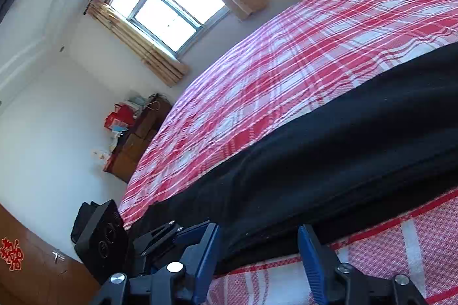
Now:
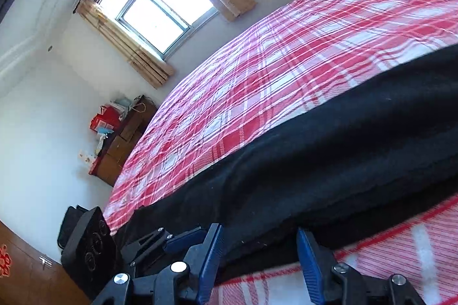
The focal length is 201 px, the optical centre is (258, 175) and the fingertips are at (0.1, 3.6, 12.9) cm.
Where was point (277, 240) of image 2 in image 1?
[280, 233]
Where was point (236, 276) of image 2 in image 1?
[240, 266]
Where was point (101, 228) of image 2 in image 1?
[115, 220]
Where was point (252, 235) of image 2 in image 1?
[257, 229]
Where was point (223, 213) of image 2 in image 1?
[232, 208]
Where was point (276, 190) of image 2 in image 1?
[282, 186]
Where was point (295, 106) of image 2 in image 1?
[301, 106]
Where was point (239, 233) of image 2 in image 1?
[245, 226]
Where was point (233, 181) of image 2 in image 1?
[242, 178]
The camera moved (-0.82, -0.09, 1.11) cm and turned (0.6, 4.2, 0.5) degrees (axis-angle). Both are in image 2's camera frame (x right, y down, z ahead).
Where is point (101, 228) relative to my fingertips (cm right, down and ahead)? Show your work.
Match in image 1: (115, 220)
Lens distortion: too large to triangulate
Depth by eye ≈ 17.1 cm
Right of the camera ≈ -17.8 cm
Down from the camera ≈ 6.0 cm
From the fingertips = (right, down, depth) - fingertips = (-17.8, 6.0, 17.1) - (0.1, 3.6, 12.9) = (-17.9, 2.4, 4.2) cm
Between the fingers? no
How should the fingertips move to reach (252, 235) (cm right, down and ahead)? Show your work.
Match in image 1: (257, 229)
Lens distortion: small
Corrected for the turn = (257, 229) rotated by (-0.6, -4.2, -0.5) degrees = (243, 231)
Parallax in x = 243 - 252 = -9 px, too small to triangulate
Depth by eye ≈ 14.3 cm
Right of the camera = (x - centre x) × depth / focal length = (252 - 258) × 14.3 / 201 = -0.4 cm
Down from the camera = (y - centre y) × depth / focal length = (235 - 175) × 14.3 / 201 = 4.3 cm
From the fingertips = (right, down, depth) - fingertips = (-0.4, 4.3, 14.3) - (0.1, 3.6, 12.9) = (-0.5, 0.7, 1.4) cm
Between the fingers? maybe
